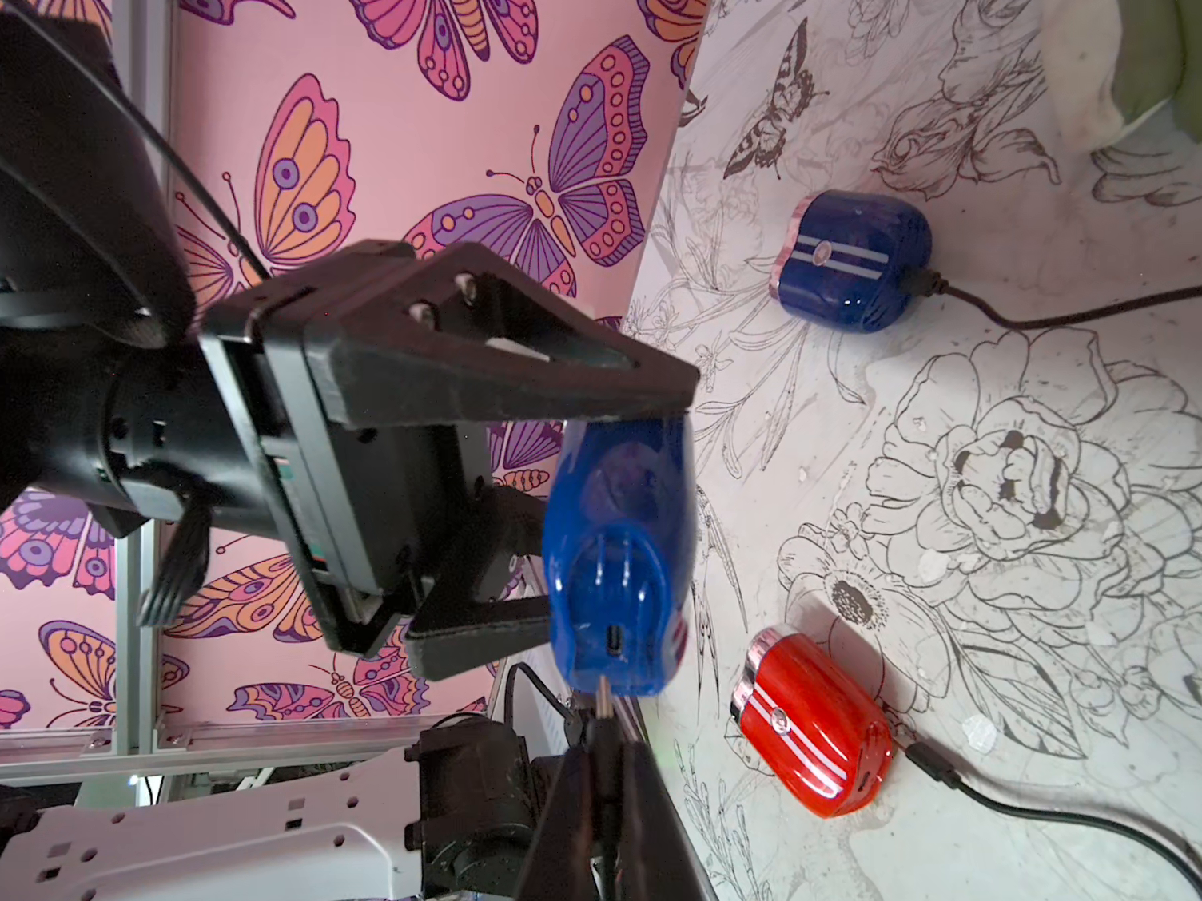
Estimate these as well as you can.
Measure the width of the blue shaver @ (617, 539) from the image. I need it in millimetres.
30 mm.
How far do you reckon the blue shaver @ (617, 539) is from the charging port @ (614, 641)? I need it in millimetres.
20 mm.
